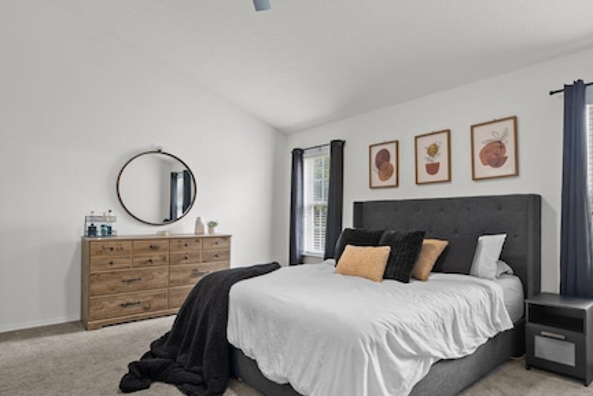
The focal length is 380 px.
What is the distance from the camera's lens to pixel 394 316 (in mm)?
1906

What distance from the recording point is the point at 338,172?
508 cm

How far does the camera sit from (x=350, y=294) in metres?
2.35

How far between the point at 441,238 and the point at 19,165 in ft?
14.1

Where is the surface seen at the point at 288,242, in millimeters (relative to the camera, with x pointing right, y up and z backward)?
(-79, -689, -5843)

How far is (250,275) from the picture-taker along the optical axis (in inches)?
120

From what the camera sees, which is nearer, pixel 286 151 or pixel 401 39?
pixel 401 39

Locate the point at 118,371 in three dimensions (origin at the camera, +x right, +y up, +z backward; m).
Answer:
(-1.29, -1.29, -2.98)

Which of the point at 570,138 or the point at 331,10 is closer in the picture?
the point at 570,138

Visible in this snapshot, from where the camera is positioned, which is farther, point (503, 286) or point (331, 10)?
point (331, 10)

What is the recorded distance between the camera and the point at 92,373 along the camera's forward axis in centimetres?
297

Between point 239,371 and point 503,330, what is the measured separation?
192cm

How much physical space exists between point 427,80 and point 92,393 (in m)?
3.83

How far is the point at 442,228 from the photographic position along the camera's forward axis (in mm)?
3642

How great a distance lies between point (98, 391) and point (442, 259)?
109 inches

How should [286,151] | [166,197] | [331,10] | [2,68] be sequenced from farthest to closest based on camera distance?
[286,151] > [166,197] > [2,68] > [331,10]

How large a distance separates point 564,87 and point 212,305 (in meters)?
3.25

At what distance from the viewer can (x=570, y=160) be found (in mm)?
2778

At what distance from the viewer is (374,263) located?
9.88 ft

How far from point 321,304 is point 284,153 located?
14.1 feet

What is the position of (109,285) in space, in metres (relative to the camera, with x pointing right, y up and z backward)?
(-1.91, -0.92, -4.24)

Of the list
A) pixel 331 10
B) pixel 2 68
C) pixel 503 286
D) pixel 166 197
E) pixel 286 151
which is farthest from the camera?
pixel 286 151

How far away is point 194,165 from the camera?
5.37 meters
